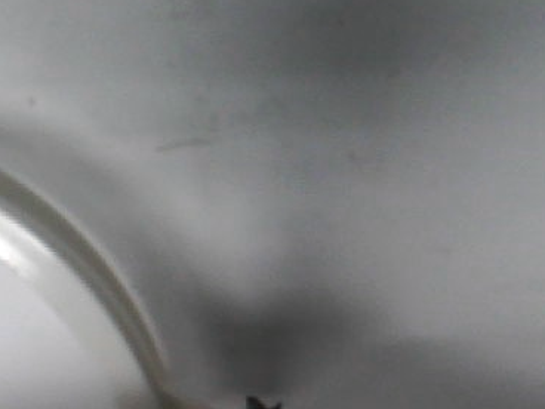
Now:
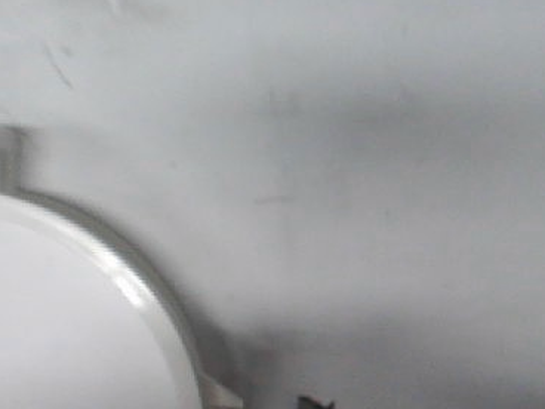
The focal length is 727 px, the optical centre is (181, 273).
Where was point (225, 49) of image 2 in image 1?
out of view
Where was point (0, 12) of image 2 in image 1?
out of view
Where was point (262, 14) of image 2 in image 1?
out of view
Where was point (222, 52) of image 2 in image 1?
out of view
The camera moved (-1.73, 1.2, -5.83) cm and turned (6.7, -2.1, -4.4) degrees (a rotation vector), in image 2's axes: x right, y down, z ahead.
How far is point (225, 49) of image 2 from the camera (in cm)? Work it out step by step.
Match in image 1: out of view, so can't triangulate
Depth: about 18.7 cm
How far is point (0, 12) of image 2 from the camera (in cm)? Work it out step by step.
Match in image 1: out of view, so can't triangulate
Depth: about 19.0 cm
